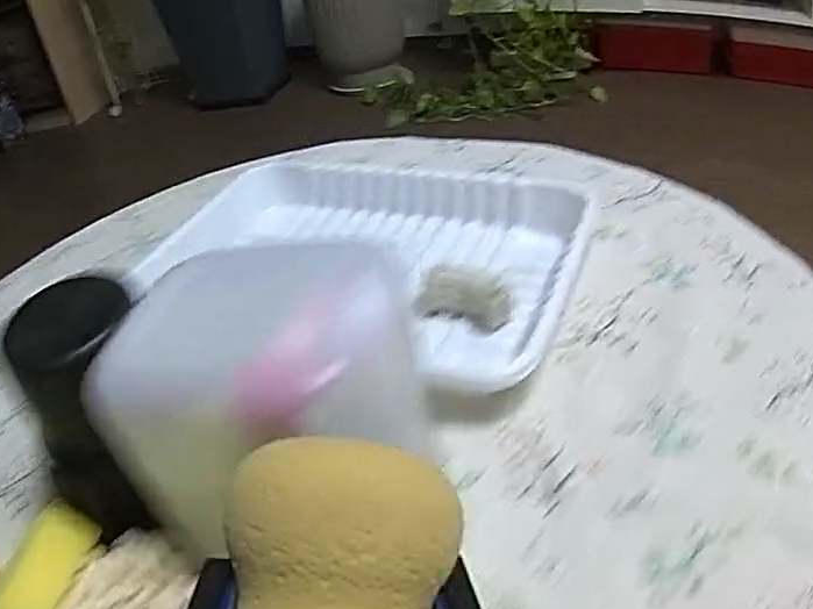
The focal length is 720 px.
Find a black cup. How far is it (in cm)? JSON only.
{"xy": [71, 382], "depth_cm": 27.3}
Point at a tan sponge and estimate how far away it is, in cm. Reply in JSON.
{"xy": [336, 602], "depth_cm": 10.4}
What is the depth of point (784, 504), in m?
0.268
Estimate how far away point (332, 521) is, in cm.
10.6
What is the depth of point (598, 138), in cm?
146.7
